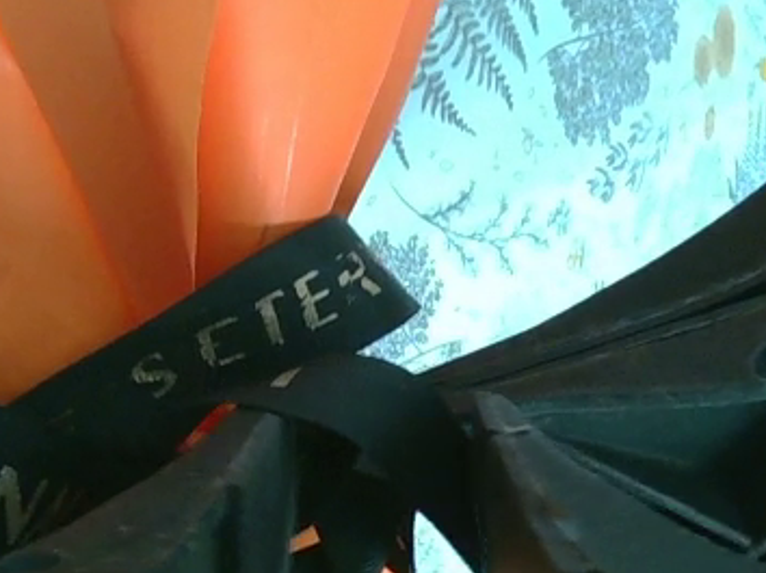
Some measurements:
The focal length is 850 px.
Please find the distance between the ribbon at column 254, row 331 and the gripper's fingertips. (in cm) 2.7 centimetres.
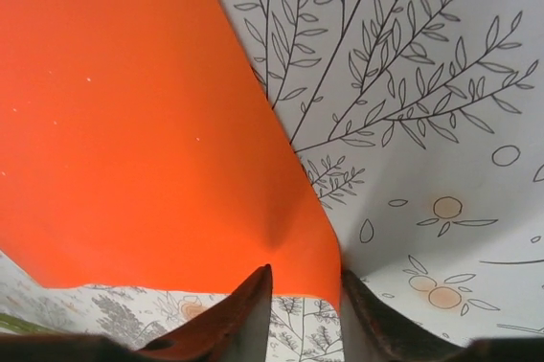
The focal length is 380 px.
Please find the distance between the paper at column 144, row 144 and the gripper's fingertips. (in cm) 7.9 centimetres.
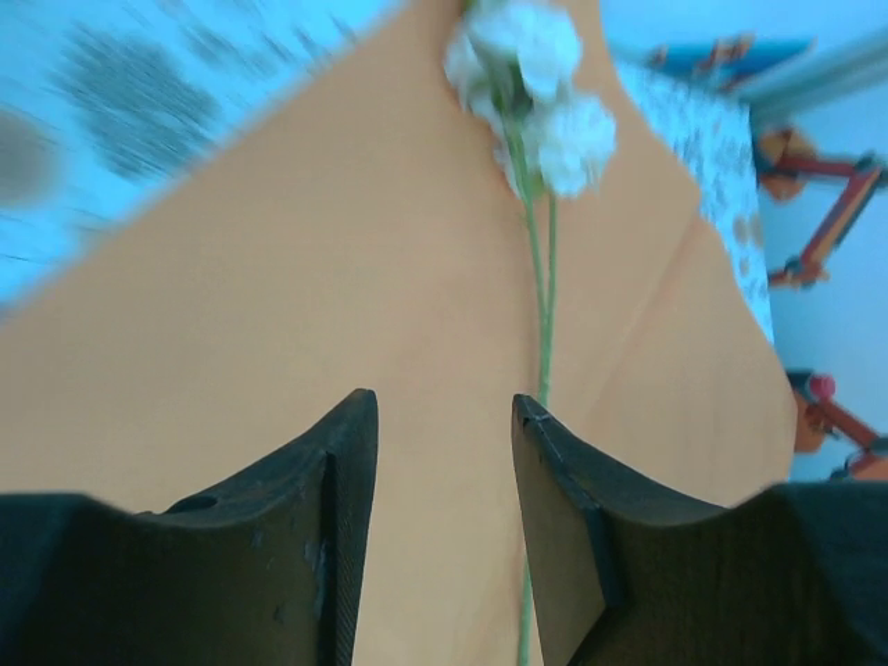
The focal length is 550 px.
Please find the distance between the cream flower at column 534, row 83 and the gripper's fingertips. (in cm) 22.6 centimetres.
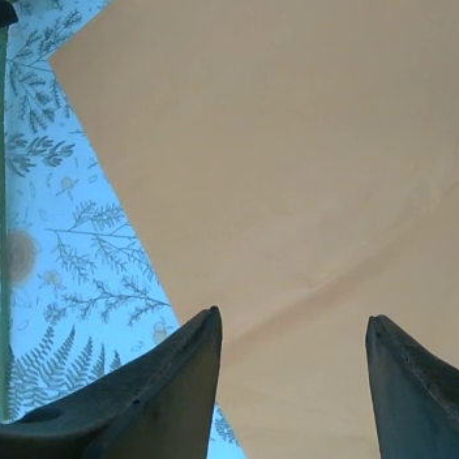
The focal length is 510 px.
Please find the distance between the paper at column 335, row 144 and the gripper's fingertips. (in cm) 21.7 centimetres.
